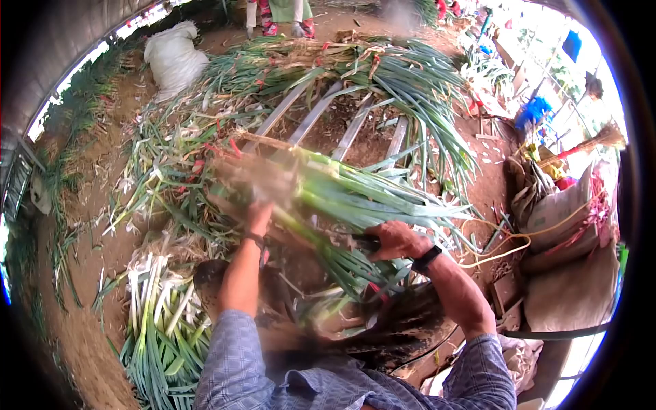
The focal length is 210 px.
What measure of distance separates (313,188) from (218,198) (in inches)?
13.26

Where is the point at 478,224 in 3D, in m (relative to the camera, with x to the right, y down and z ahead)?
(0.896, 0.148, 0.883)

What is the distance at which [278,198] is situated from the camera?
637 millimetres

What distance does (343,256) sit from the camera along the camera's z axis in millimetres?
554

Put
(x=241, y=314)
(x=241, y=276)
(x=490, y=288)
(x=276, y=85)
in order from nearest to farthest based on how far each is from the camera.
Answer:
(x=241, y=314), (x=241, y=276), (x=490, y=288), (x=276, y=85)

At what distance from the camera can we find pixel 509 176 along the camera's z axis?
37.01 inches

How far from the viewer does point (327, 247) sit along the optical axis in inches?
22.46

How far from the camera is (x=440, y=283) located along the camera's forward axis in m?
0.326

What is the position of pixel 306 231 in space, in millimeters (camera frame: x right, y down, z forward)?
(-23, 98, 591)

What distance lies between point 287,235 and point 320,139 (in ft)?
2.170

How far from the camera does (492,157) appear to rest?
1.024 meters

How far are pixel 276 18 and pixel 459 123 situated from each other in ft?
5.927

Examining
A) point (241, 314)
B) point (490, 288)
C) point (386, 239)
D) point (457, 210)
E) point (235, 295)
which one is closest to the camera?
point (241, 314)

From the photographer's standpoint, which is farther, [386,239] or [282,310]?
[282,310]

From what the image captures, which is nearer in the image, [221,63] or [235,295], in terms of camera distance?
[235,295]

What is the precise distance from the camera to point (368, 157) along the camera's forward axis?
1.066 m

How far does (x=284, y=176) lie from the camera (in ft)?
2.081

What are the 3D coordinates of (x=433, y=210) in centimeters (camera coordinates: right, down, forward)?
(35.0, 4.0, 54.5)

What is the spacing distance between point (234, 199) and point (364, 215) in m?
0.434

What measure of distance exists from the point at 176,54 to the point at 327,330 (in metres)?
1.994

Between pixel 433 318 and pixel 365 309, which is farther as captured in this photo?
pixel 365 309

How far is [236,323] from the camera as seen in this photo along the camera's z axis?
0.266m

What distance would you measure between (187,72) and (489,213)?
2.401m
